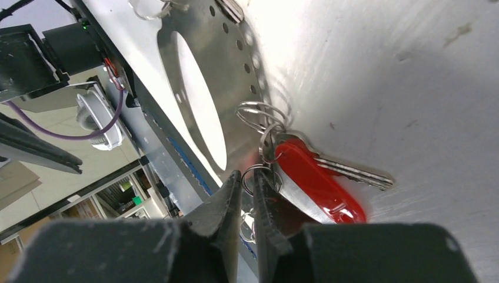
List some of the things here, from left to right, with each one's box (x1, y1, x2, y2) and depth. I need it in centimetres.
cardboard box: [0, 161, 41, 210]; 74.9 cm
cardboard box: [65, 199, 101, 219]; 235.5 cm
perforated metal plate: [158, 0, 265, 180]; 11.7 cm
silver key: [275, 130, 394, 190]; 8.1 cm

